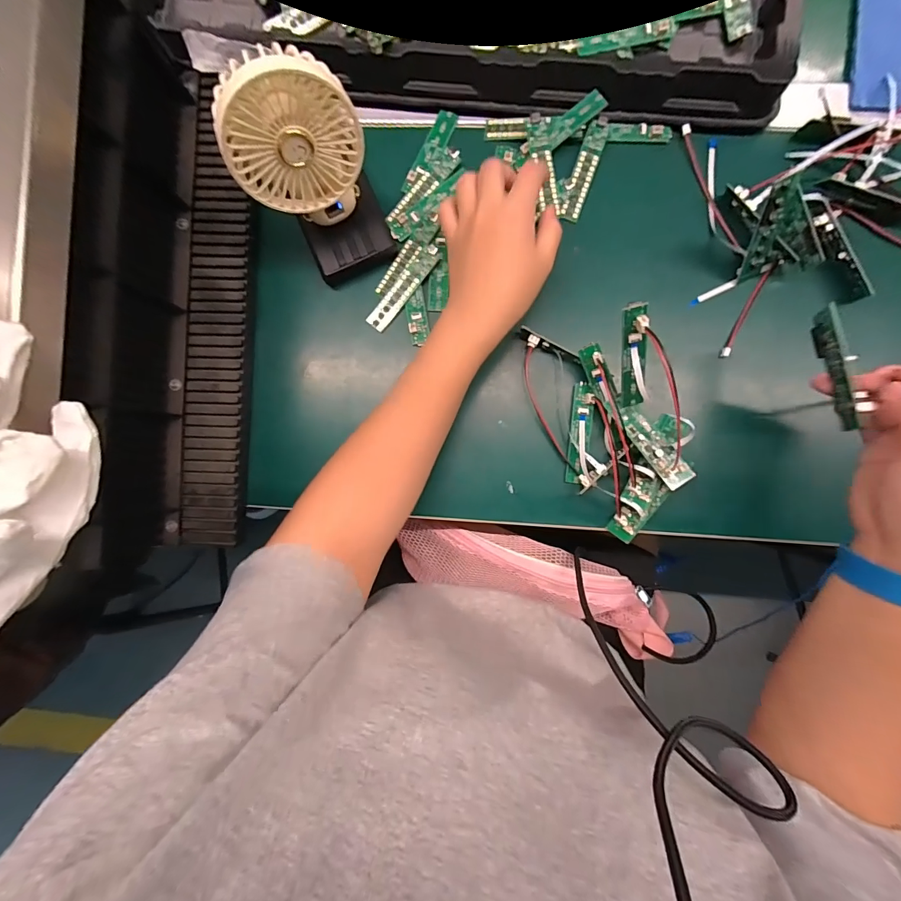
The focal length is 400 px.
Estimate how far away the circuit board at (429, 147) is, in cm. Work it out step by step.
Edge pixels: (445, 110), (403, 193)
Physical size ~ 8.2 cm
Size in pixels = sqrt((445 - 403)**2 + (193 - 110)**2) = 93 px
Depth = focal length * physical size / size in pixels = 400 * 8.2 / 93 = 35.3 cm
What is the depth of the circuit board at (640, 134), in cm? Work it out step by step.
Edge pixels: (608, 132), (672, 134)
Physical size ~ 5.5 cm
Size in pixels = sqrt((672 - 608)**2 + (134 - 132)**2) = 64 px
Depth = focal length * physical size / size in pixels = 400 * 5.5 / 64 = 34.4 cm
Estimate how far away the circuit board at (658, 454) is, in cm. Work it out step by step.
Edge pixels: (629, 406), (681, 487)
Physical size ~ 7.4 cm
Size in pixels = sqrt((681 - 629)**2 + (487 - 406)**2) = 96 px
Depth = focal length * physical size / size in pixels = 400 * 7.4 / 96 = 30.8 cm
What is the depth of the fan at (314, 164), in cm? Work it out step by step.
Edge pixels: (246, 52), (357, 272)
Physical size ~ 17.5 cm
Size in pixels = sqrt((357 - 246)**2 + (272 - 52)**2) = 246 px
Depth = focal length * physical size / size in pixels = 400 * 17.5 / 246 = 28.5 cm
